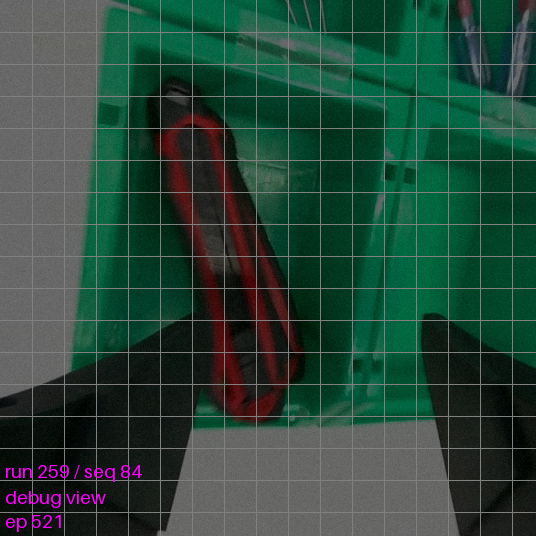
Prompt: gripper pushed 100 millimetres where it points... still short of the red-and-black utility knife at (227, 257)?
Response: nope

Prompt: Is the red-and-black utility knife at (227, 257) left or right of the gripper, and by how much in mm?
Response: left by 39

